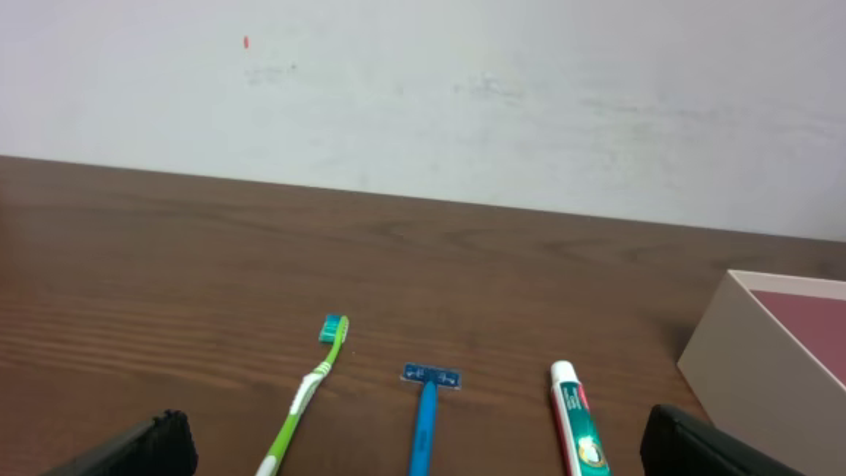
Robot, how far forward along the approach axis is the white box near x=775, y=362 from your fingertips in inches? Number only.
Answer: 6.1
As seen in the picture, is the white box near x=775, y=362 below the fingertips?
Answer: no
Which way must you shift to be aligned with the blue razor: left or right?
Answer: right
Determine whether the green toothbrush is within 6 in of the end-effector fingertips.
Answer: no
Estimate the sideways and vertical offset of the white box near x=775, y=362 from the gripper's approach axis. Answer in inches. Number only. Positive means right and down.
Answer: [8.7, 4.1]
